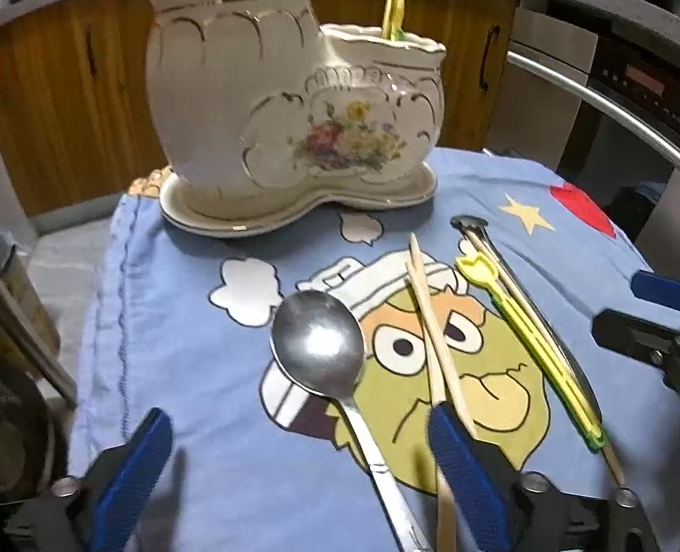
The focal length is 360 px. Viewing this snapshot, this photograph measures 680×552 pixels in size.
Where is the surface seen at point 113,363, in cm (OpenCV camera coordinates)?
(-10.1, 3.8, 13.7)

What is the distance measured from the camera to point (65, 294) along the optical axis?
0.786 metres

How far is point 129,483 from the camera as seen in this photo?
0.067m

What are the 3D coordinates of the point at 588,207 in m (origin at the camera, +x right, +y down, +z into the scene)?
(0.268, -0.080, 0.319)

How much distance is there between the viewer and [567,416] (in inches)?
5.83

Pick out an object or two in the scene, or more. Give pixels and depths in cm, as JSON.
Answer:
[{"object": "ceramic holder", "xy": [289, 119], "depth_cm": 15.8}, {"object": "spoon", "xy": [319, 346], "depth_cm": 15.7}]

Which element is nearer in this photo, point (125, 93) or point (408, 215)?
point (408, 215)

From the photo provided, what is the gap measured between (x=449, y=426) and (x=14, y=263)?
774 millimetres

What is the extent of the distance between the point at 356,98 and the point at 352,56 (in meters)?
0.024

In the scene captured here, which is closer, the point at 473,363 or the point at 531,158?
the point at 473,363

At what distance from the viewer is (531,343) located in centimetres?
17.4

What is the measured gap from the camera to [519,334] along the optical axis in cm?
18.2

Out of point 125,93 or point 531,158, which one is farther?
point 125,93

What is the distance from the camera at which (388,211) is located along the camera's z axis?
24.8 cm

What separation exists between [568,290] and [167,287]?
25.4 centimetres

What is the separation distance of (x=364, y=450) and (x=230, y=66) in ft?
0.540

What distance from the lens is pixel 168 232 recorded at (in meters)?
0.204

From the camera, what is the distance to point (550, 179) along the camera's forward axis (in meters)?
0.350
